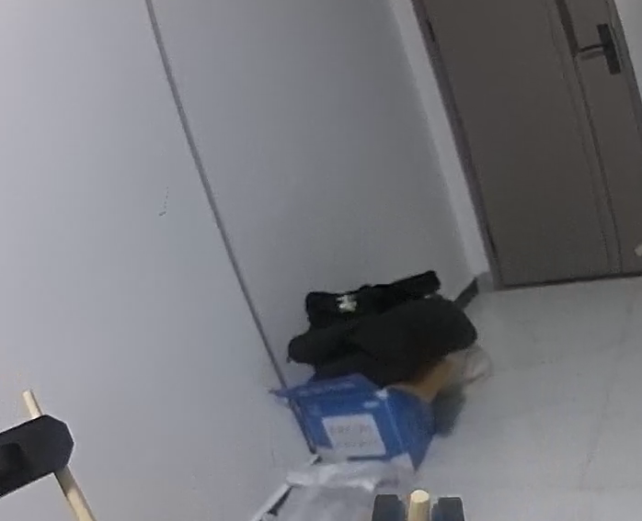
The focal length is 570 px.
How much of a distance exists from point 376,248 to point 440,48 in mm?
1076

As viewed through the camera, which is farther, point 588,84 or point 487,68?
point 487,68

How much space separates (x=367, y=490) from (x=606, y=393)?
757 mm

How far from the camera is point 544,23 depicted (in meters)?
2.116

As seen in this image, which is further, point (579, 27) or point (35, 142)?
point (579, 27)

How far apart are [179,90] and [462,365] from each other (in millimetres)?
1149

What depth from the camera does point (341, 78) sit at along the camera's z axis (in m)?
1.993

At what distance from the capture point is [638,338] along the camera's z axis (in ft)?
5.479

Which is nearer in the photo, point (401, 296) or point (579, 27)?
point (401, 296)

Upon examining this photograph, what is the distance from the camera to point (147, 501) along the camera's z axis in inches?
43.18

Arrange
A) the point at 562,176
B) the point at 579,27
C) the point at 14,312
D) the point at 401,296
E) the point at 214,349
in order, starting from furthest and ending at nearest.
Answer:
the point at 562,176
the point at 579,27
the point at 401,296
the point at 214,349
the point at 14,312

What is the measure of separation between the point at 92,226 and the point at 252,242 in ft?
1.585

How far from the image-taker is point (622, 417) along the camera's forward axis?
4.247 feet

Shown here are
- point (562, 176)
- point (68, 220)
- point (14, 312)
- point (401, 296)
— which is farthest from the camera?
point (562, 176)

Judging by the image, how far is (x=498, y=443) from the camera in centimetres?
140.7

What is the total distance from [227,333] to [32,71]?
781mm

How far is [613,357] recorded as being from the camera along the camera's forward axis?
1.618m

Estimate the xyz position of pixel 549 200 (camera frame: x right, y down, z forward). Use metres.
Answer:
(0.992, -0.289, 2.368)

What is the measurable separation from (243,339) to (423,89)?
157.2 centimetres

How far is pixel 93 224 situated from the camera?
114.1 centimetres

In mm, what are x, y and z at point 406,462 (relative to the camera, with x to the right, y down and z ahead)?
(216, 525, 1402)

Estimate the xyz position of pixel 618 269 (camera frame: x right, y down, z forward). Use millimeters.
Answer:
(1300, 5, 2270)

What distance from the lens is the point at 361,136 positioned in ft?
6.717
